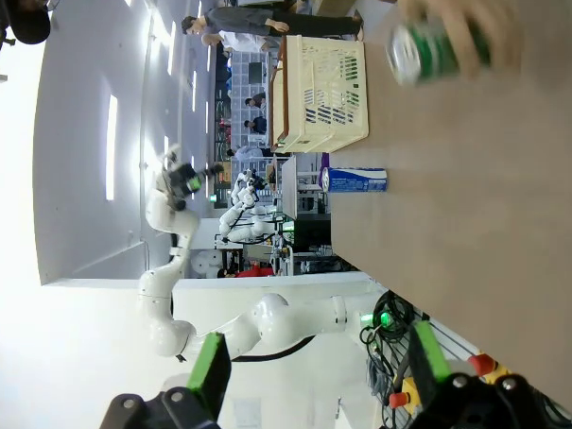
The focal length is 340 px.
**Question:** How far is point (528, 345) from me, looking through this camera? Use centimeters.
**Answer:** 31.9 cm

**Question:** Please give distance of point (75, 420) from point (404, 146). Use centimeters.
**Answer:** 193.6 cm

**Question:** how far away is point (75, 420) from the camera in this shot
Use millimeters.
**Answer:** 1337 mm

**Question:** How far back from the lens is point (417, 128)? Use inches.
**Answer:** 25.2 in

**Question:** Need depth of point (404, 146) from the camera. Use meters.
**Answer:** 0.710 m

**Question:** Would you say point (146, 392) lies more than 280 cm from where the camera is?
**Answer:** no

